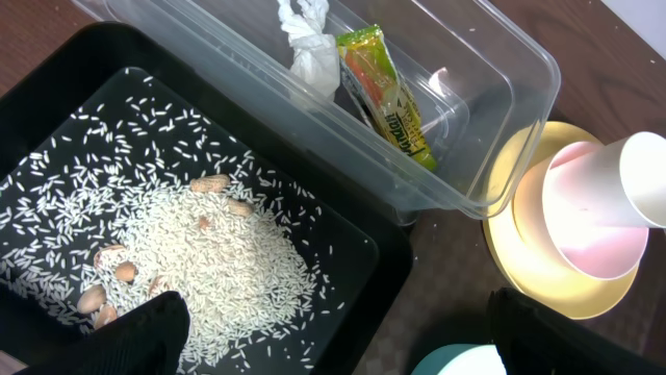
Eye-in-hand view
| the yellow-green snack wrapper at pixel (373, 81) z-depth (meters) | 0.278 |
| L/R offset to the yellow plate at pixel (581, 296) (meters) | right 0.231 |
| depth of the white tissue at pixel (315, 67) (meters) | 0.254 |
